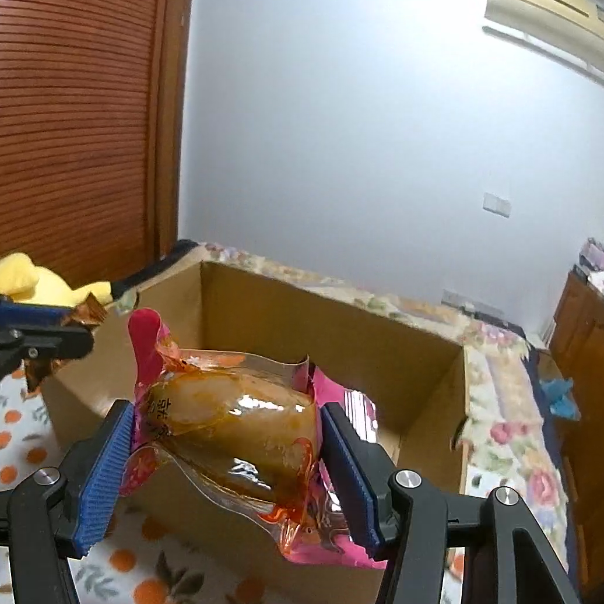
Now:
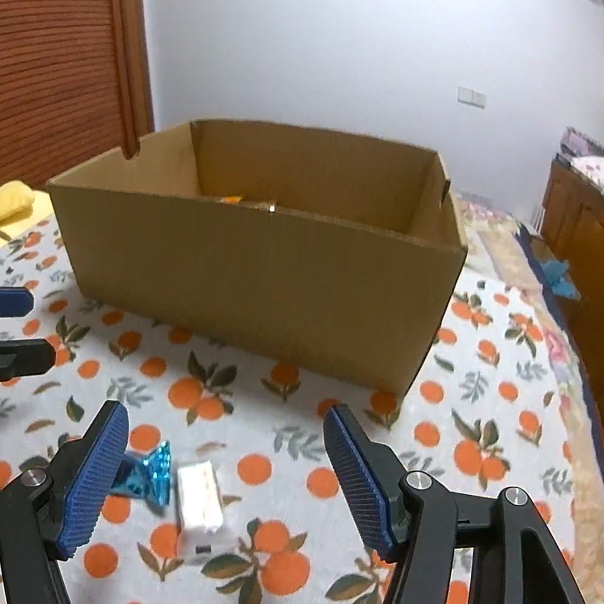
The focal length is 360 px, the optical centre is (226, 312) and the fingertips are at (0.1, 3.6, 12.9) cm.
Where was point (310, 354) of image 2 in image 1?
[278, 573]
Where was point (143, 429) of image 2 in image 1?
out of view
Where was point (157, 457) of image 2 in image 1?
out of view
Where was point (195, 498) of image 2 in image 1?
out of view
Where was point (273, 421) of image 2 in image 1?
out of view
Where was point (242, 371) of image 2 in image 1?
[208, 582]
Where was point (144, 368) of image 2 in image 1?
[114, 560]
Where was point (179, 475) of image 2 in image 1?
out of view
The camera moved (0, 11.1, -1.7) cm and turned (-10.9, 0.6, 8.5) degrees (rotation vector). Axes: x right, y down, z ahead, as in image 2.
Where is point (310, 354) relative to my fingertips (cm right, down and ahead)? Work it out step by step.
Same point in image 1: (278, 573)
Lens distortion: too large to triangulate
Estimated depth ≈ 24.1 cm
Right of the camera ≈ 5.8 cm
Down from the camera ≈ 2.9 cm
From the fingertips = (right, down, depth) - fingertips = (5.8, 2.9, 24.1) - (0.1, 3.6, 12.9) = (5.7, -0.7, 11.2) cm
Would closing now pinch that exact spot? no
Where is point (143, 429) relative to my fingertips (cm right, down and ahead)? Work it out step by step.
Same point in image 1: out of view, so can't triangulate
Estimated depth ≈ 22.1 cm
Right of the camera ≈ -5.4 cm
Down from the camera ≈ 7.6 cm
From the fingertips = (right, down, depth) - fingertips = (-5.4, 7.6, 22.1) - (0.1, 3.6, 12.9) = (-5.5, 4.0, 9.2) cm
Would closing now pinch that exact spot? no
